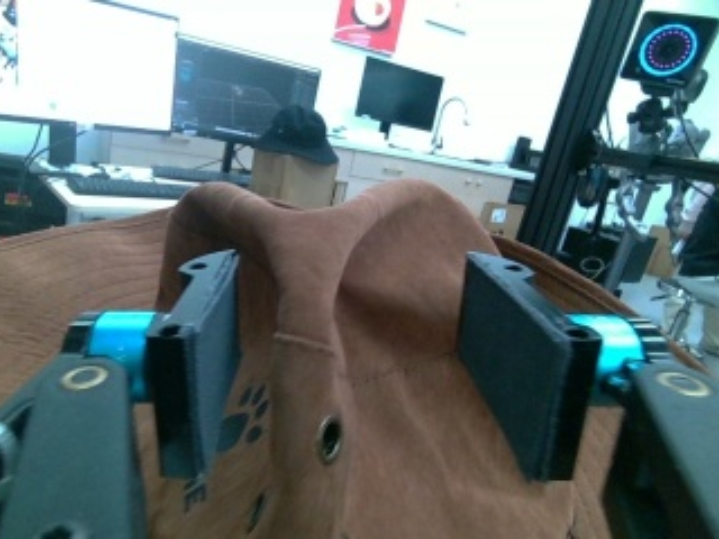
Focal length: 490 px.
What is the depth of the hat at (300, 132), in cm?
154.6
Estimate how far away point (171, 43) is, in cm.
152.3
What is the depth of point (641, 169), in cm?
104.2
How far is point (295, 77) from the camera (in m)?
1.863
